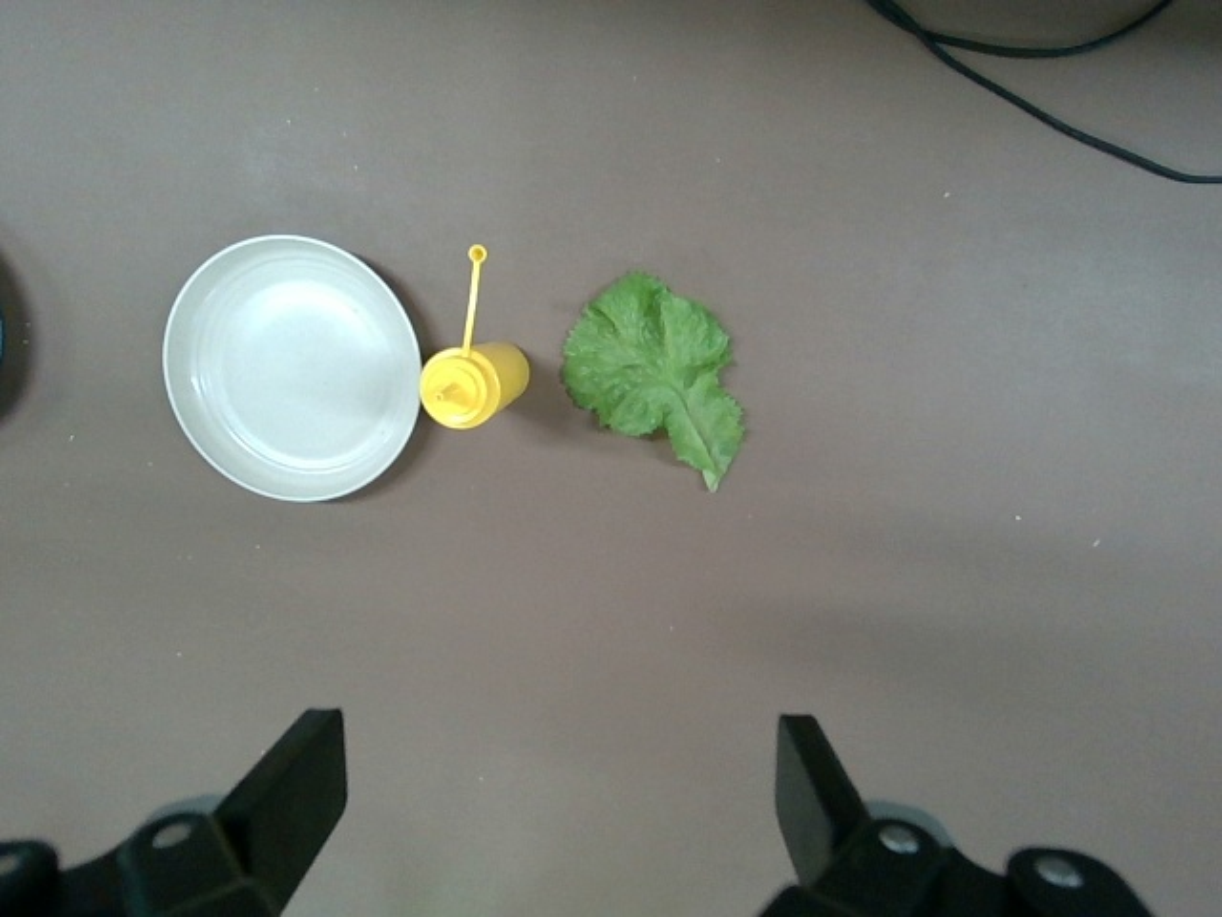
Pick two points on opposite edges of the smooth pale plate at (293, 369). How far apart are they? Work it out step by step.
Physical span ≈ 19.9 cm
Edges: (292, 235), (292, 501)
Span in the image = 501 - 235 = 266 px
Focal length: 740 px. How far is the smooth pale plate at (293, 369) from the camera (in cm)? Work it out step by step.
Depth = focal length * physical span / span in the image = 740 * 19.9 / 266 = 55.4 cm
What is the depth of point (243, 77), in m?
0.537
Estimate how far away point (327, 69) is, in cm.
53.4
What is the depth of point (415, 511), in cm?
59.0
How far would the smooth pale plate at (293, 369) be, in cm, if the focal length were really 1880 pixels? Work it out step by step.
Depth = focal length * physical span / span in the image = 1880 * 19.9 / 266 = 140.6 cm
